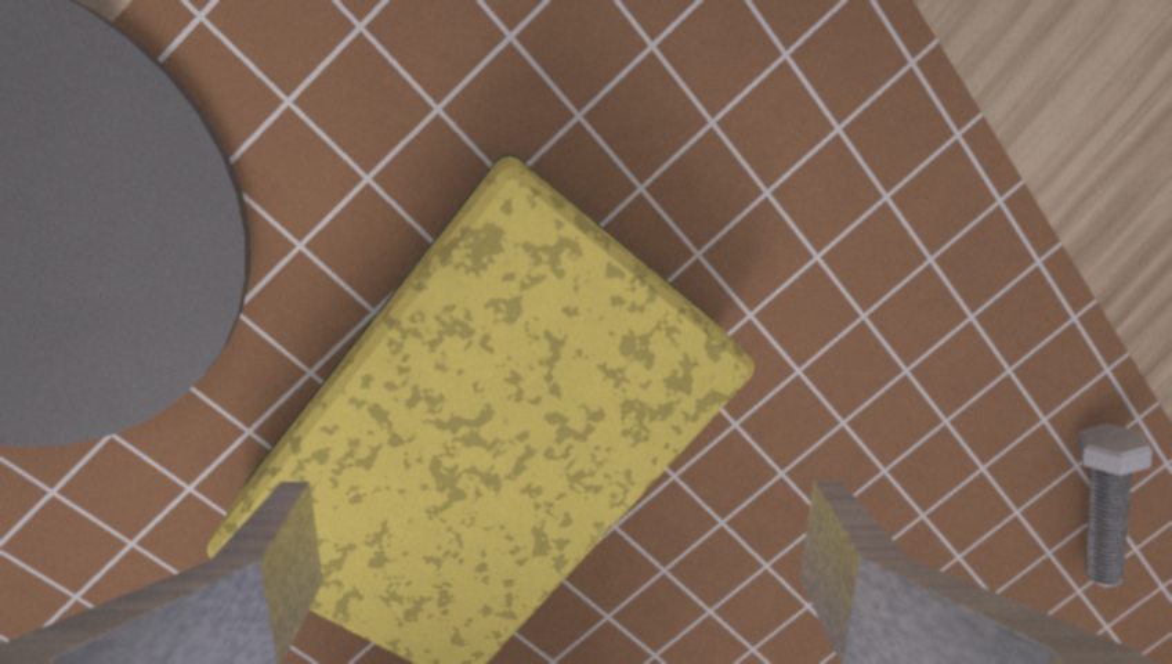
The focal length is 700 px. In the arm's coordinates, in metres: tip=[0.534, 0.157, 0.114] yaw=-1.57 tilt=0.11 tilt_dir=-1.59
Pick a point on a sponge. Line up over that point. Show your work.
Sponge: at (494, 422)
Going straight down, the gripper lands at: (544, 418)
Offset right in the image ≈ -0.011 m
Offset up in the image ≈ -0.001 m
Image right, in the arm's axes = (cos(yaw), sin(yaw)) = (cos(-1.57), sin(-1.57)) = (0.001, -1.000)
Image up, in the arm's axes = (-sin(yaw), cos(yaw)) = (1.000, 0.001)
Move = offset right × image right + offset up × image up = -0.011 × (0.001, -1.000) + (-0.001) × (1.000, 0.001) = (-0.001, 0.011) m
New position = tip + move = (0.534, 0.157) + (-0.001, 0.011) = (0.533, 0.168) m
Length of the move = √((-0.001)² + 0.011²) = 0.011 m
Lined up before the move (within 0.02 m)? 0.011 < 0.02, so yes
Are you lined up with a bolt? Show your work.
Bolt: at (1110, 495)
Going straight down, the gripper lands at: (544, 418)
Offset right in the image ≈ 0.166 m
Offset up in the image ≈ -0.043 m
Image right, in the arm's axes = (cos(yaw), sin(yaw)) = (cos(-1.57), sin(-1.57)) = (0.001, -1.000)
Image up, in the arm's axes = (-sin(yaw), cos(yaw)) = (1.000, 0.001)
Move = offset right × image right + offset up × image up = 0.166 × (0.001, -1.000) + (-0.043) × (1.000, 0.001) = (-0.043, -0.166) m
New position = tip + move = (0.534, 0.157) + (-0.043, -0.166) = (0.491, -0.009) m
Length of the move = √((-0.043)² + (-0.166)²) = 0.171 m
Lined up (within 0.02 m)? 0.171 ≥ 0.02, so no
